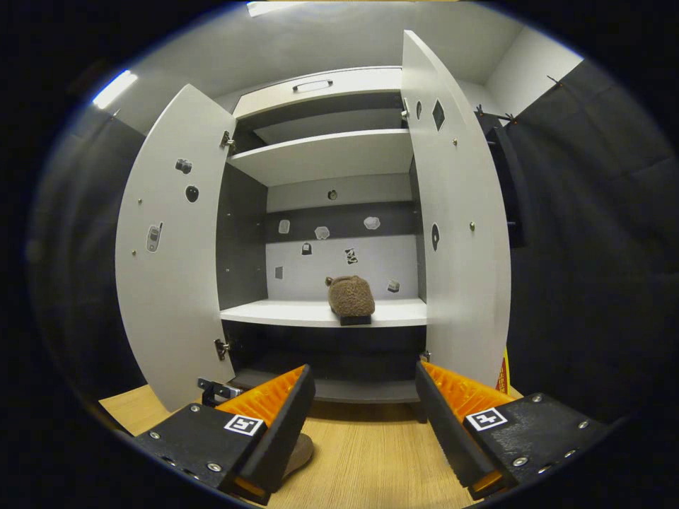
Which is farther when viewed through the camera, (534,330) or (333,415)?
(534,330)

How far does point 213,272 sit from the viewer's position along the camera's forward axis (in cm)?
50.5

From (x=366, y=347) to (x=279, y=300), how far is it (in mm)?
350

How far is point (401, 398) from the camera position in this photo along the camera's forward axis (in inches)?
15.69

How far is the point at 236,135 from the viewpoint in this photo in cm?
52.9

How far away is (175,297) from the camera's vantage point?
1.211ft

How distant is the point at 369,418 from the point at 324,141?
2.678 feet

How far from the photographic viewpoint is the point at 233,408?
7.9 cm

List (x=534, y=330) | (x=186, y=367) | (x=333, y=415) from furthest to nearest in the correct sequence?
(x=534, y=330)
(x=333, y=415)
(x=186, y=367)

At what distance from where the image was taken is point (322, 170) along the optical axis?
0.671 meters

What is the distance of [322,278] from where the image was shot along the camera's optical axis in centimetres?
76.9

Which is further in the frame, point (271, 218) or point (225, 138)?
point (271, 218)

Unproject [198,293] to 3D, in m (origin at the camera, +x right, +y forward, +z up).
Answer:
(-0.329, 0.443, -0.099)

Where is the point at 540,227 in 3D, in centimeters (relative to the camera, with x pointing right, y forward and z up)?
(81.9, 65.3, 13.7)

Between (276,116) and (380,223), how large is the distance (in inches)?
19.95

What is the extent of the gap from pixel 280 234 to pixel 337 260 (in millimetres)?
234

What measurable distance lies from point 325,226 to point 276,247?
0.644ft

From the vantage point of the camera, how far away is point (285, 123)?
54.0 cm

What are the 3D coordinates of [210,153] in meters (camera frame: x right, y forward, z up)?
(-0.332, 0.448, 0.289)

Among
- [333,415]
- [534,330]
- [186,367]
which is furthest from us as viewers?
[534,330]

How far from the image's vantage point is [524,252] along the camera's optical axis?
70.0cm

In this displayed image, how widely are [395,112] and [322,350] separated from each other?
0.880 metres
